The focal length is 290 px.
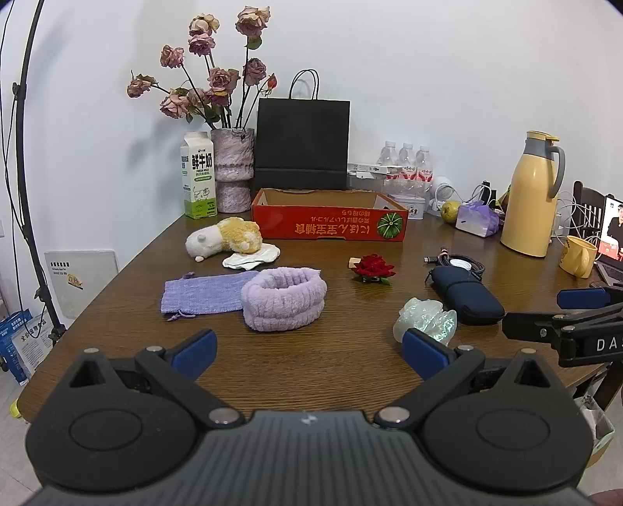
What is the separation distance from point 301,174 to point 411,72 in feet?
1.703

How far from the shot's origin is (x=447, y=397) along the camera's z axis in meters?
0.065

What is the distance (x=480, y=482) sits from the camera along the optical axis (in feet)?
0.111

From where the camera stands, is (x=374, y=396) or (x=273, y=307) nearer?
(x=374, y=396)

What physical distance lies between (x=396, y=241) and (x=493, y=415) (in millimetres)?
582

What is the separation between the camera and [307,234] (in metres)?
0.590

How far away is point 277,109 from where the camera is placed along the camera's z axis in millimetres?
704

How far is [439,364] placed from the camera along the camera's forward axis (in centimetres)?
9.8

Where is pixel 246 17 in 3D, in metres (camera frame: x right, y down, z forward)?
(-0.130, -0.495, 0.429)

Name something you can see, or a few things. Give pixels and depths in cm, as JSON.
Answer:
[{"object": "desk", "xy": [331, 373], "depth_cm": 25.4}, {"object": "white cloth", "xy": [250, 259], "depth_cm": 45.8}]

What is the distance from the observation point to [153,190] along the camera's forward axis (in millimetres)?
848

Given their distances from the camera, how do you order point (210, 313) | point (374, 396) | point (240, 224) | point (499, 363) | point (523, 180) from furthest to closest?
point (523, 180), point (240, 224), point (210, 313), point (374, 396), point (499, 363)

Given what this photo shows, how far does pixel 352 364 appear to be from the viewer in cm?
26.6

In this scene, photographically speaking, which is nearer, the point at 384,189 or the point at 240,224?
the point at 240,224

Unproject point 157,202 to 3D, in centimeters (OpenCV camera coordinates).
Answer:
(-51.2, -19.1, 86.5)

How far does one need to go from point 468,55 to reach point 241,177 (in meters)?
0.911

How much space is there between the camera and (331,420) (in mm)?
57

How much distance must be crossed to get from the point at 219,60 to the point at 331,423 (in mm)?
967
